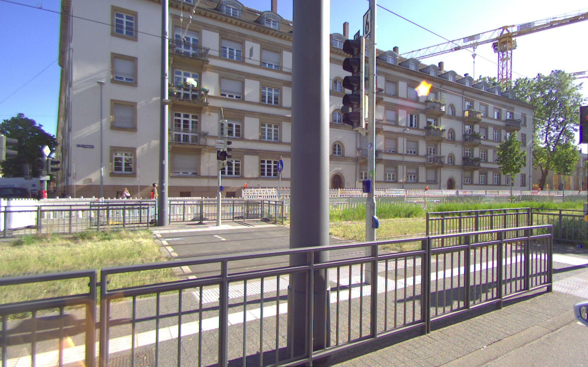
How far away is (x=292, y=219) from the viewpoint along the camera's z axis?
13452mm

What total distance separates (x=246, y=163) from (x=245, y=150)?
1.06 metres

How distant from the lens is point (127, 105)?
21715 mm

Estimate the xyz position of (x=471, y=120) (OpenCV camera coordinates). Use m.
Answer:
(24.69, -8.88, 42.57)

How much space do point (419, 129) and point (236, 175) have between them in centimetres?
2396

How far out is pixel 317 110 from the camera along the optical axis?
251cm

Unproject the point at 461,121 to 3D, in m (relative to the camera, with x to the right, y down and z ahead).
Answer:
(22.79, -8.45, 41.54)

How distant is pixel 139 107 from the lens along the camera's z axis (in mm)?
21915

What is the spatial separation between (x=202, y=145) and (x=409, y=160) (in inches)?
967

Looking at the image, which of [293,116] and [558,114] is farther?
[558,114]

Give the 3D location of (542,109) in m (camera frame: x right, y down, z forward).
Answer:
(41.57, -12.37, 50.87)

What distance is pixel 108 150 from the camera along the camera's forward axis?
21.0 m

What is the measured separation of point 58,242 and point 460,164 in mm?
44151

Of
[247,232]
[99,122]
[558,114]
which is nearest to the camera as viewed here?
[247,232]

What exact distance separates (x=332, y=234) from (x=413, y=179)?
3006cm

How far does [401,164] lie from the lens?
116 feet

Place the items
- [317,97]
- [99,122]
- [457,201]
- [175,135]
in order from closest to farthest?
1. [317,97]
2. [457,201]
3. [99,122]
4. [175,135]

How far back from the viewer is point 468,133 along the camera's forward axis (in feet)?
135

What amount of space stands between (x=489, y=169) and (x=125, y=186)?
4741cm

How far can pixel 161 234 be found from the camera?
31.1 feet

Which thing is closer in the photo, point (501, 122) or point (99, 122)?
point (99, 122)

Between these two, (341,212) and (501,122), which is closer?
(341,212)

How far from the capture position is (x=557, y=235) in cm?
917
